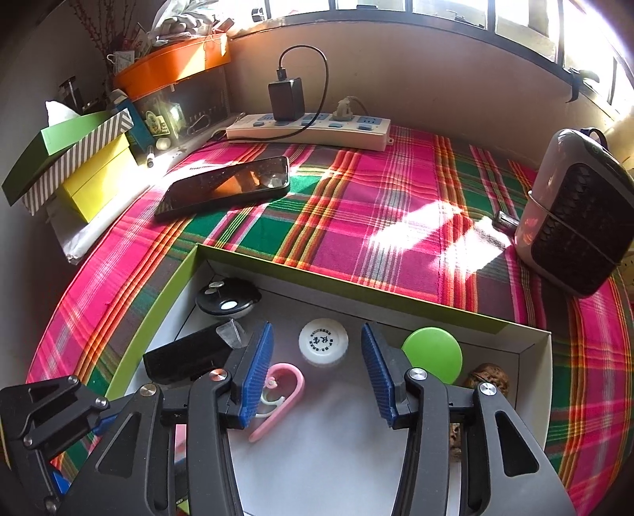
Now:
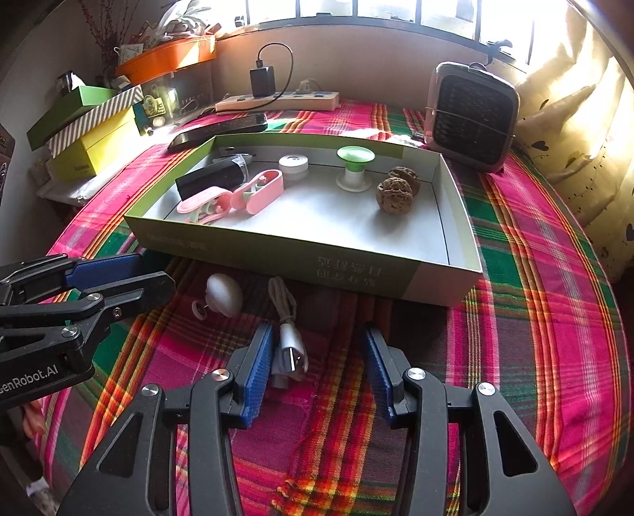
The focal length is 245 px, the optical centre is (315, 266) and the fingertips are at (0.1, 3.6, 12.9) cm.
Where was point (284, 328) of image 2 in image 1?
out of view
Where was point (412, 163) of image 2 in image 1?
[506, 338]
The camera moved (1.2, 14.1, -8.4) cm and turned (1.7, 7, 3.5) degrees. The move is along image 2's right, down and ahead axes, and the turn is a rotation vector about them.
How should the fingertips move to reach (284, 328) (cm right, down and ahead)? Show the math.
Match in image 1: out of view, so can't triangulate
Depth by eye: about 11.9 cm
Right of the camera = (x - centre x) * depth / focal length = (284 - 315) * 11.9 / 245 = -1.5 cm
Down from the camera = (y - centre y) * depth / focal length = (328 - 266) * 11.9 / 245 = 3.0 cm
From the fingertips = (right, down, depth) - fingertips = (-1.5, 3.0, 11.9) - (0.1, 3.6, 12.9) = (-1.6, -0.6, -1.0) cm
Would closing now pinch that exact spot? yes
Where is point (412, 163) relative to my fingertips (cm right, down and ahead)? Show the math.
Match in image 1: (506, 338)
Lens distortion: too large to triangulate
Depth by eye: about 20.8 cm
Right of the camera: about 9.4 cm
Down from the camera: about -9.9 cm
From the fingertips = (right, down, depth) - fingertips = (9.4, -9.9, 20.8) - (0.1, 3.6, 12.9) = (9.3, -13.5, 7.9) cm
Would closing now pinch that exact spot? no
